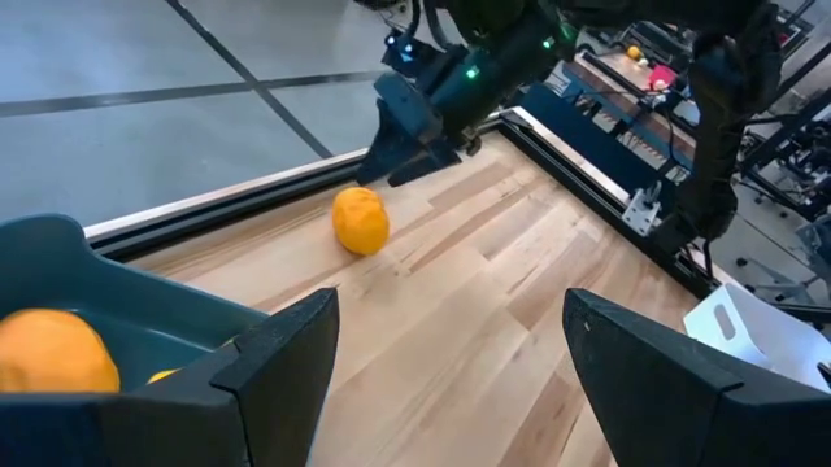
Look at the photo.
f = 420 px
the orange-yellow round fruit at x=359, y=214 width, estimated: 5.1 cm
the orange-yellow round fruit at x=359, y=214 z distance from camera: 41.1 cm
